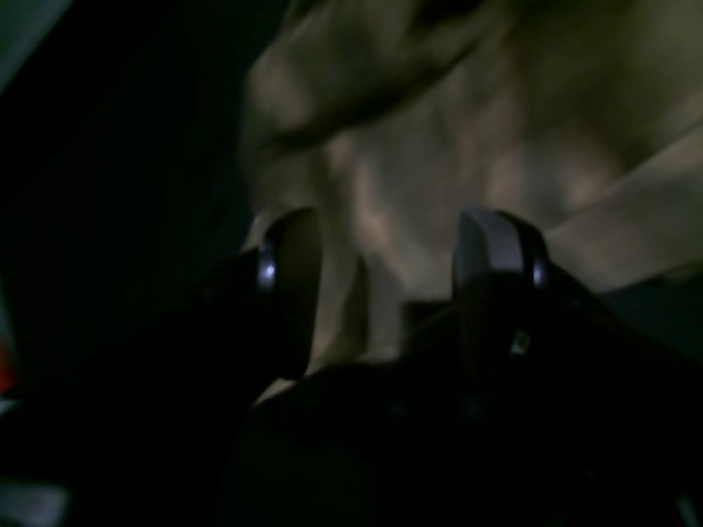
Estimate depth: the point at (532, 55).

19.1 centimeters

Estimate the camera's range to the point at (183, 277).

29.7 centimeters

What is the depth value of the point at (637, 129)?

15.9 centimeters

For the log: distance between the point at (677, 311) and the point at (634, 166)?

6.3 centimeters

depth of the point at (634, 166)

15.7 centimeters

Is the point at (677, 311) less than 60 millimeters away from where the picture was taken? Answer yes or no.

No

